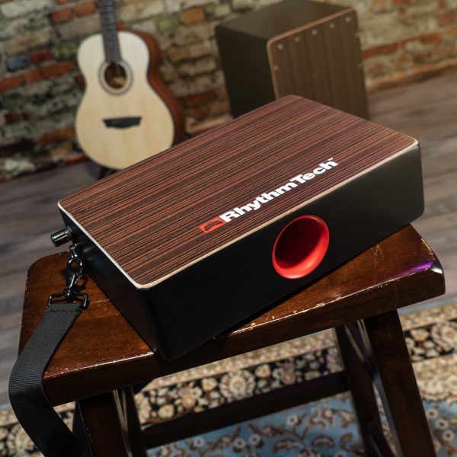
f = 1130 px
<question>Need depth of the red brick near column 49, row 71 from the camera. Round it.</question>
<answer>4.0 m</answer>
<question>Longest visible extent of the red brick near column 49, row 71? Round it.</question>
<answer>0.2 m</answer>
